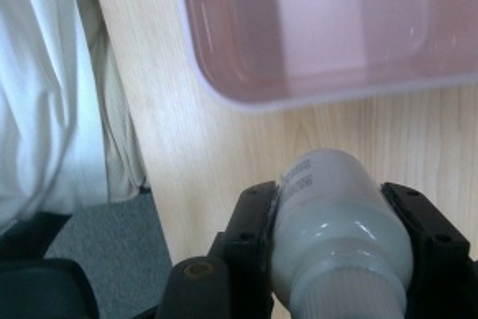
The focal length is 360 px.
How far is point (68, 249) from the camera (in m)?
0.94
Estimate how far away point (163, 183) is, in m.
0.29
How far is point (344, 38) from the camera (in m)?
0.26
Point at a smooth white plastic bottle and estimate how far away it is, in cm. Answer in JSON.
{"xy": [345, 257], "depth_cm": 6.8}
